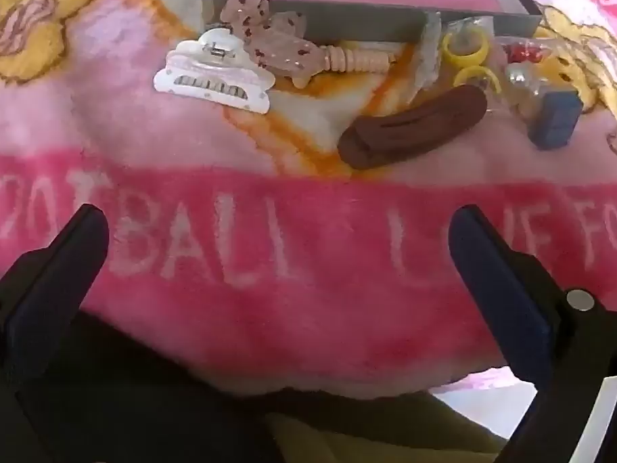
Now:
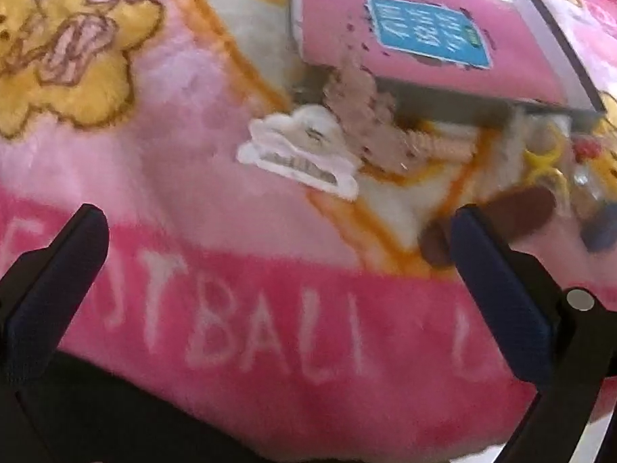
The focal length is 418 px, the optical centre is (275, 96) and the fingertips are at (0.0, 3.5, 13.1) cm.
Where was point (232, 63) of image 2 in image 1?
[158, 16]
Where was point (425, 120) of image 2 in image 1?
[344, 40]
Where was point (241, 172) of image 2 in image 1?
[161, 99]
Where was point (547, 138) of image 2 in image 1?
[471, 40]
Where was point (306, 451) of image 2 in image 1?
[253, 375]
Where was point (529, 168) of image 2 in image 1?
[453, 68]
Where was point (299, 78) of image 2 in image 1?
[211, 14]
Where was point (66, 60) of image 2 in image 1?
[13, 34]
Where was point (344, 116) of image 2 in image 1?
[256, 41]
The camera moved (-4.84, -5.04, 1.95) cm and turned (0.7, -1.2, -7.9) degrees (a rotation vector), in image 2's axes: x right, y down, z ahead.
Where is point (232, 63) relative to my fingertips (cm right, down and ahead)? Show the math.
In image 1: (158, 16)
Lens distortion: too large to triangulate
Depth by eye ≈ 31.6 cm
Right of the camera = (x - centre x) × depth / focal length = (232 - 275) × 31.6 / 418 = -3.3 cm
Down from the camera = (y - centre y) × depth / focal length = (63 - 96) × 31.6 / 418 = -2.5 cm
From the fingertips = (right, down, depth) - fingertips = (-3.3, -2.5, 31.6) - (0.0, 3.5, 13.1) = (-3.3, -6.0, 18.5) cm
Is that point where the fingertips would close? no
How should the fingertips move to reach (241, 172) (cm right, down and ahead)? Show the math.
In image 1: (161, 99)
Lens distortion: small
Corrected for the turn = (161, 99) rotated by (-0.7, 1.2, 7.9) degrees = (171, 89)
Parallax in y = 89 - 172 = -83 px
Pixels from centre = 89 - 96 = -7 px
Depth = (focal length × move down - pixels from centre × move ahead) / parallax = (418 × (-5.04) - (-7) × 1.95) / (-83) = (-2106.72 - (-13.65)) / (-83) = -2093.07 / (-83) = 25.2 cm
Right of the camera = (x - centre x) × depth / focal length = (241 - 275) × 25.2 / 418 = -2.0 cm
Down from the camera = (y - centre y) × depth / focal length = (172 - 96) × 25.2 / 418 = 4.6 cm
From the fingertips = (right, down, depth) - fingertips = (-2.0, 4.6, 25.2) - (0.0, 3.5, 13.1) = (-2.0, 1.1, 12.1) cm
Is that point where the fingertips would close? no
